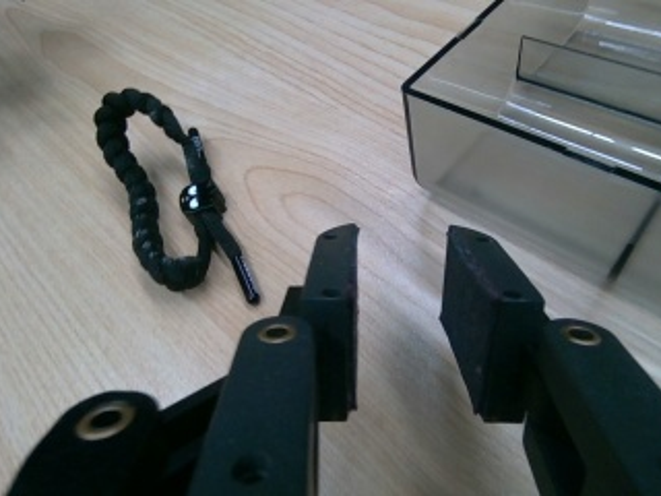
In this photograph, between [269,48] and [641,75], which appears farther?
[269,48]

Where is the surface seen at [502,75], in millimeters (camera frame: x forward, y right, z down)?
(157, 62, -62)

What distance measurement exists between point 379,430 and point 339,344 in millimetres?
47

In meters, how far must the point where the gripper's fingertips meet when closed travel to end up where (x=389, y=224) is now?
0.036

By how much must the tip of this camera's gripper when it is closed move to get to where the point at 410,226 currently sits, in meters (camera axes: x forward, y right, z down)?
(0.031, 0.008, -0.013)

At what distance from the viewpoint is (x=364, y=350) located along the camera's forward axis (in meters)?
0.122

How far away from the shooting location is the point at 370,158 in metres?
0.163

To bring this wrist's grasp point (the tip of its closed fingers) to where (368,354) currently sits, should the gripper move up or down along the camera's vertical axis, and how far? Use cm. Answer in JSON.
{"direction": "down", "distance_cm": 2.2}

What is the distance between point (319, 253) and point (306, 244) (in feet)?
0.193

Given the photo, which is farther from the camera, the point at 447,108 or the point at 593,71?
the point at 593,71

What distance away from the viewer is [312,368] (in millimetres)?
62

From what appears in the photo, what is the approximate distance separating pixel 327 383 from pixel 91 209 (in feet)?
0.469

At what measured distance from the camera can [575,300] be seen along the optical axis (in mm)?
116

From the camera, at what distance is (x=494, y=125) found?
97mm

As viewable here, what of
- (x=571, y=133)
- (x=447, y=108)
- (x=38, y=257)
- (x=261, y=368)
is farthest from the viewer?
(x=38, y=257)

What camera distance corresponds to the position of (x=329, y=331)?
73 millimetres

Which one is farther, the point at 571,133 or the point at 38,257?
the point at 38,257

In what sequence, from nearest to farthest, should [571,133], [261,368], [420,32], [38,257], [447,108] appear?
[261,368]
[447,108]
[571,133]
[38,257]
[420,32]

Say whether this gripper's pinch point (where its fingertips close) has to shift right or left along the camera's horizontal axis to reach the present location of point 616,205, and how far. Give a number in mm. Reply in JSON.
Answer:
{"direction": "right", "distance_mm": 44}

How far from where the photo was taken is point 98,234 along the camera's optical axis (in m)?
0.171

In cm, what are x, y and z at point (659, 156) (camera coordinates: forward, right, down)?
(13.6, 10.6, -3.0)

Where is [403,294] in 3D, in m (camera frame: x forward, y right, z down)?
(0.129, 0.021, 0.013)

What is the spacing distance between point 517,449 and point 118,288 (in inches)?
5.07

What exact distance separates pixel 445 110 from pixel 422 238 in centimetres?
4.6

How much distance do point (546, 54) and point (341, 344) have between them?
15.9 cm

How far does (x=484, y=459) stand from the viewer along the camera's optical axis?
100mm

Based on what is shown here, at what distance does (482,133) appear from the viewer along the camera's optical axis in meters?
0.101
